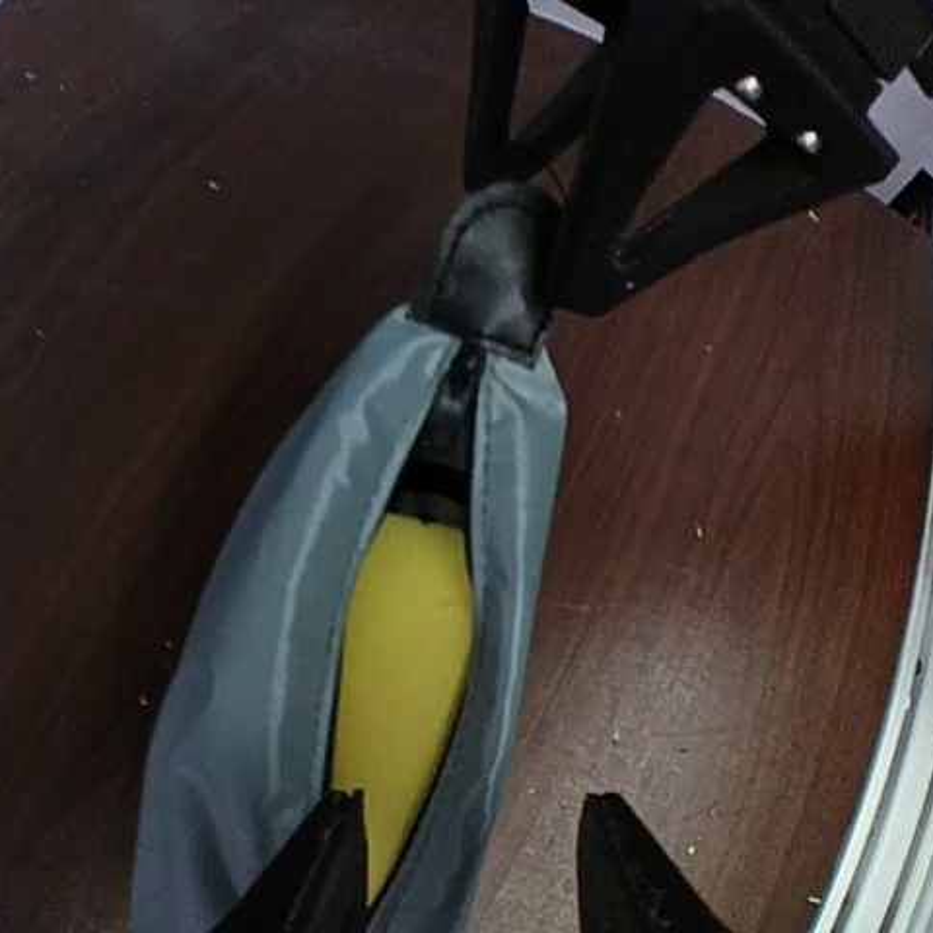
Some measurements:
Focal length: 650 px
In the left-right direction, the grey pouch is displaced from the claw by 5cm to the left.
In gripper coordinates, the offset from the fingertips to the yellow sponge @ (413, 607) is 1cm to the left, 1cm up and 5cm forward.
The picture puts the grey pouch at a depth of 12cm.
